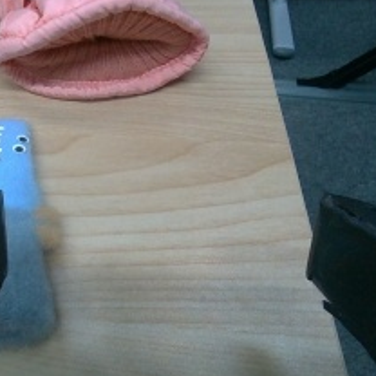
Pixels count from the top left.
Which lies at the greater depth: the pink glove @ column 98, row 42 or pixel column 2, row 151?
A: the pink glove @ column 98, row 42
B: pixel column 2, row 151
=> A
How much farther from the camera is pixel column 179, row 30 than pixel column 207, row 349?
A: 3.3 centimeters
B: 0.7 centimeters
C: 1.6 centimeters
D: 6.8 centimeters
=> D
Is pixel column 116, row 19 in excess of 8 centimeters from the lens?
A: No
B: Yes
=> B
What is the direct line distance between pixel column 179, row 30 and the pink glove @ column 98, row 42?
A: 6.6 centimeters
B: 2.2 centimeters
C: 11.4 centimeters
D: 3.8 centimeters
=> D
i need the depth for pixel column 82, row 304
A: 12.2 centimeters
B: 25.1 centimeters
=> A
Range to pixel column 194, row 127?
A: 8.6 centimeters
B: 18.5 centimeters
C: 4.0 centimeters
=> B
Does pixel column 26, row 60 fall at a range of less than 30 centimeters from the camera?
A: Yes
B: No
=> A
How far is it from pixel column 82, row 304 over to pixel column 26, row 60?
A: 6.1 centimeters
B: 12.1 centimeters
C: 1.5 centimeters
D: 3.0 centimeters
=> B
